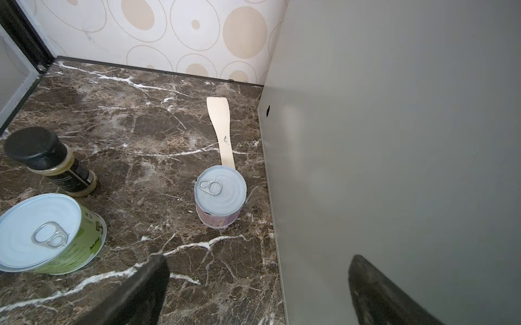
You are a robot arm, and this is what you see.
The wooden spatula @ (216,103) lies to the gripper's left.
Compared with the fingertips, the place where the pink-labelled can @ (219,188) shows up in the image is higher.
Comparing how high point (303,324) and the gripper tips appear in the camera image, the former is lower.
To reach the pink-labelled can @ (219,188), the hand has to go left.
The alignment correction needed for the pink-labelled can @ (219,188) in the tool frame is 5.3 cm left and 6.3 cm down.
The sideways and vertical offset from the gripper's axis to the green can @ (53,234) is 21.7 cm left and 6.4 cm down.
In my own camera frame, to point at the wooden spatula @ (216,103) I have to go up.
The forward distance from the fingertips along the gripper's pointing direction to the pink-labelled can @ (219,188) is 16.0 cm.
